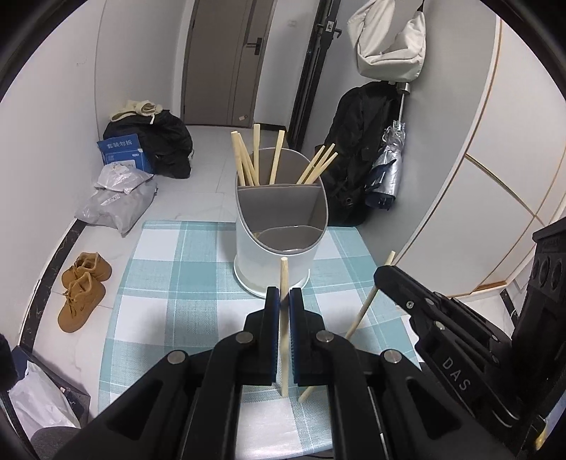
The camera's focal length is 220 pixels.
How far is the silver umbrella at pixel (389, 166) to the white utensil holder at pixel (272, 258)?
380 mm

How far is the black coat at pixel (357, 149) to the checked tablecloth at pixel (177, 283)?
477 mm

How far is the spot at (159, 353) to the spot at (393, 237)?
549 mm

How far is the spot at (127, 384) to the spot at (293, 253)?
261 mm

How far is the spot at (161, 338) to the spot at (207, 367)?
226 mm

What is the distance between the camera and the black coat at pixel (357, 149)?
472 mm

